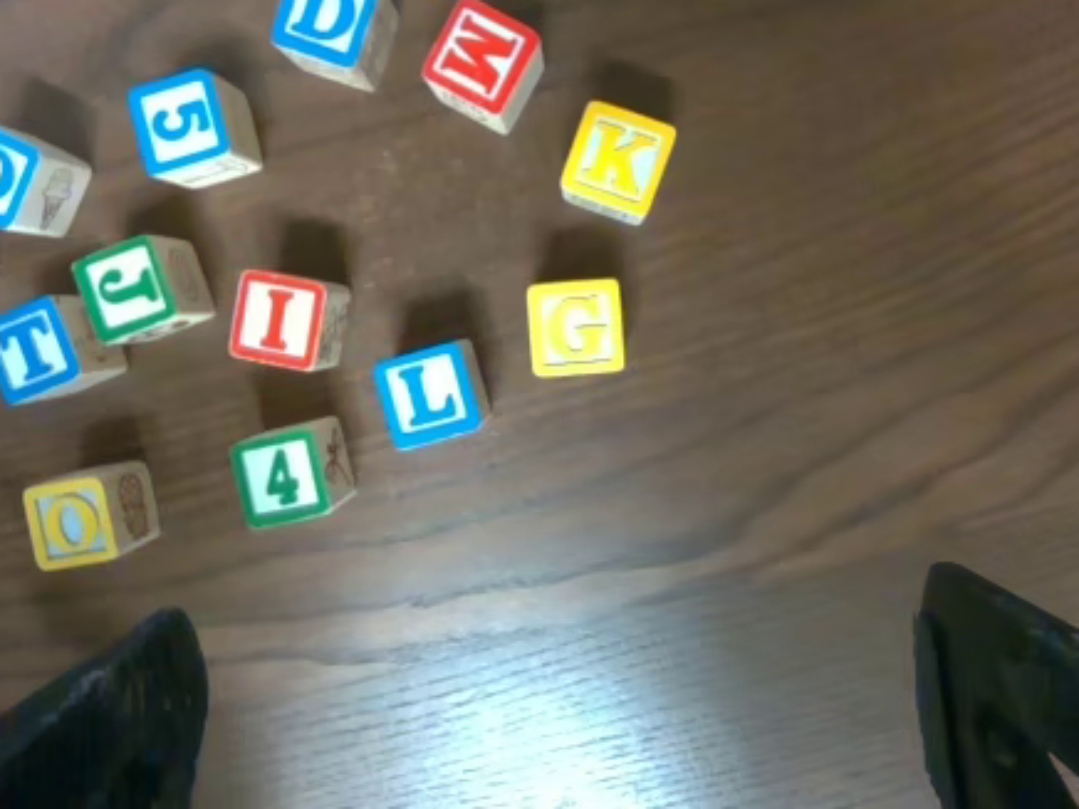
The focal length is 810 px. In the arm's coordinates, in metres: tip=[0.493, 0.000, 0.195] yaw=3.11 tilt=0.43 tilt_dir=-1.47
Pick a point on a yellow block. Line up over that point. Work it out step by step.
Yellow block: at (572, 310)
Spot straight below the gripper: (569, 451)
Gap right in the picture ≈ 0.002 m
Gap up in the picture ≈ 0.050 m
Picture right, in the arm's axes = (cos(yaw), sin(yaw)) = (cos(3.11), sin(3.11)) = (-1.000, 0.032)
Picture up, in the arm's axes = (-sin(yaw), cos(yaw)) = (-0.032, -1.000)
Move = gap right × picture right + gap up × picture up = 0.002 × (-1.000, 0.032) + 0.050 × (-0.032, -1.000) = (-0.004, -0.050) m
Target = tip + move = (0.493, 0.000) + (-0.004, -0.050) = (0.489, -0.050) m
Length of the move = √((-0.004)² + (-0.050)²) = 0.050 m
Lined up before moving (within 0.02 m)? 0.050 ≥ 0.02, so no
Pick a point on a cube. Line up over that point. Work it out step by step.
Cube: at (617, 164)
Spot straight below the gripper: (569, 451)
Gap right in the picture ≈ 0.016 m
Gap up in the picture ≈ 0.098 m
Picture right, in the arm's axes = (cos(yaw), sin(yaw)) = (cos(3.11), sin(3.11)) = (-1.000, 0.032)
Picture up, in the arm's axes = (-sin(yaw), cos(yaw)) = (-0.032, -1.000)
Move = gap right × picture right + gap up × picture up = 0.016 × (-1.000, 0.032) + 0.098 × (-0.032, -1.000) = (-0.019, -0.097) m
Target = tip + move = (0.493, 0.000) + (-0.019, -0.097) = (0.474, -0.097) m
Length of the move = √((-0.019)² + (-0.097)²) = 0.099 m
Lined up before moving (within 0.02 m)? 0.099 ≥ 0.02, so no
